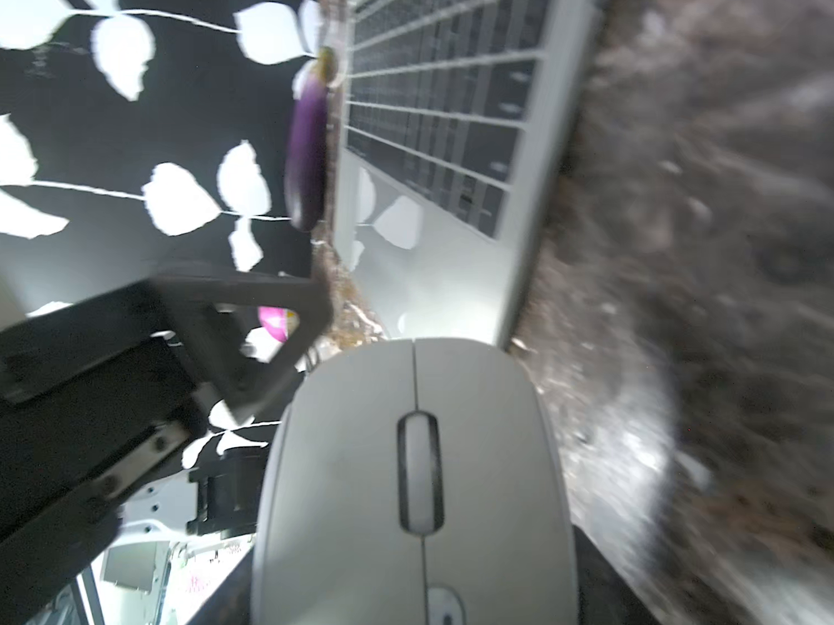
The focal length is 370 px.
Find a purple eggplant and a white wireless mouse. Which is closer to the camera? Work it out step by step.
Purple eggplant: at (308, 142), depth: about 46.3 cm
White wireless mouse: at (415, 543), depth: about 6.7 cm
Depths: 6.7 < 46.3
Closer to the camera: white wireless mouse
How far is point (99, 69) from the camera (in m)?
0.494
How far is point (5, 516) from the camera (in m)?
0.112
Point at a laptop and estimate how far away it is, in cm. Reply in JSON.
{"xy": [463, 54], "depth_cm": 15.4}
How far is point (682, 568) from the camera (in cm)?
8.8
